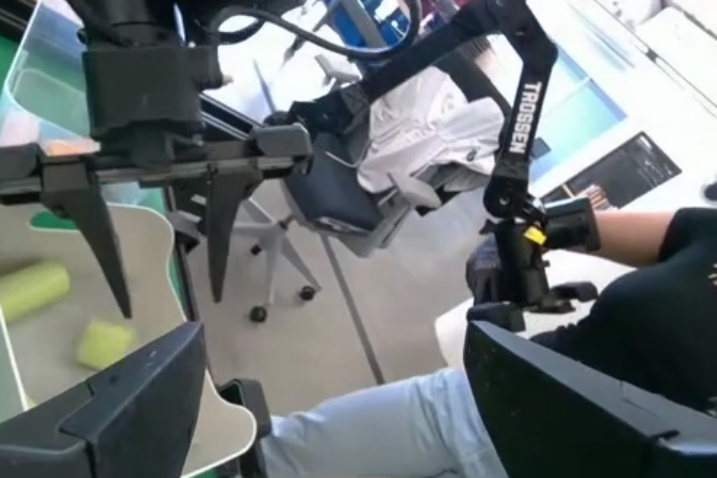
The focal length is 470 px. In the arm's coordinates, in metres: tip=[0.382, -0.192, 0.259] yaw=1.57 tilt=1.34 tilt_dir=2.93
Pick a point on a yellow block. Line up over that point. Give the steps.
Yellow block: at (31, 288)
Going straight down, the gripper lands: below the image
Offset right in the image ≈ -0.058 m
Offset up in the image ≈ 0.169 m
Image right, in the arm's axes = (cos(yaw), sin(yaw)) = (cos(1.57), sin(1.57)) = (0.001, 1.000)
Image up, in the arm's axes = (-sin(yaw), cos(yaw)) = (-1.000, 0.001)
Move = offset right × image right + offset up × image up = -0.058 × (0.001, 1.000) + 0.169 × (-1.000, 0.001) = (-0.169, -0.058) m
Target = tip + move = (0.382, -0.192) + (-0.169, -0.058) = (0.213, -0.250) m
Length of the move = √((-0.169)² + (-0.058)²) = 0.179 m
Lined up already (within 0.02 m)? 0.179 ≥ 0.02, so no
